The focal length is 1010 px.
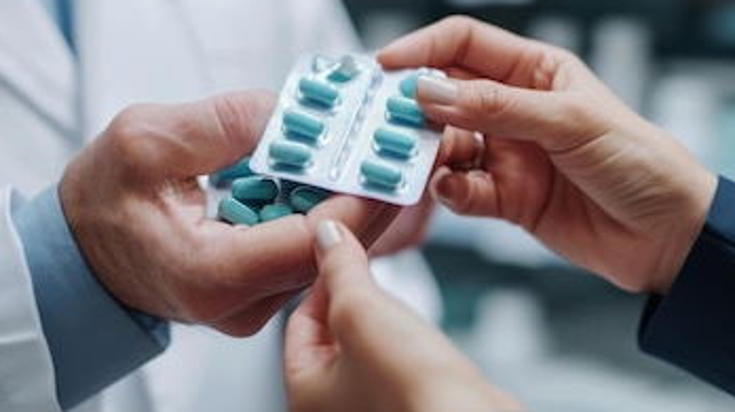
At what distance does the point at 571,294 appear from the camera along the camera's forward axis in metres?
1.62

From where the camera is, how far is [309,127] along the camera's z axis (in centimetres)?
59

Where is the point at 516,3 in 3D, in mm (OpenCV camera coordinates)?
(240, -328, 1632)

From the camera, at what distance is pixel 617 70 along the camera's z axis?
131cm

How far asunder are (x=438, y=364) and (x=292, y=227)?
144 millimetres

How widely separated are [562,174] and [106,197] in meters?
0.32

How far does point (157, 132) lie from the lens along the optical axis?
55cm

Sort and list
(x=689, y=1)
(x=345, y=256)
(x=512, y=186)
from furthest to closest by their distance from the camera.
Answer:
1. (x=689, y=1)
2. (x=512, y=186)
3. (x=345, y=256)

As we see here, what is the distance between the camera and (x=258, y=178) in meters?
0.61

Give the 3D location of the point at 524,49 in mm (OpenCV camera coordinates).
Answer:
(110, -109, 707)

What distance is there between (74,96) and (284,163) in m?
0.25

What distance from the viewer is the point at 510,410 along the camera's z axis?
0.44 meters

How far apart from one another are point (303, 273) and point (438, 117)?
130 mm

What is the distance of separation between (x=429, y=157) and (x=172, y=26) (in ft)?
1.07

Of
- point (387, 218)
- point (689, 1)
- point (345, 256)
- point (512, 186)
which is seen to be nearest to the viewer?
point (345, 256)

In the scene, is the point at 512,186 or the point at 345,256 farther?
the point at 512,186

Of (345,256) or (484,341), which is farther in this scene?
(484,341)

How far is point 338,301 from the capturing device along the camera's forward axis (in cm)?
48

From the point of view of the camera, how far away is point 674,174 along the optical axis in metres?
0.64

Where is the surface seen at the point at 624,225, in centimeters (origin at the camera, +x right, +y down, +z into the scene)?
(17, 1, 69)

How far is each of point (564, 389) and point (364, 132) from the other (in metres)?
0.85

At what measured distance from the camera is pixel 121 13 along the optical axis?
2.58ft

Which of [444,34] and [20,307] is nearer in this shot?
[20,307]
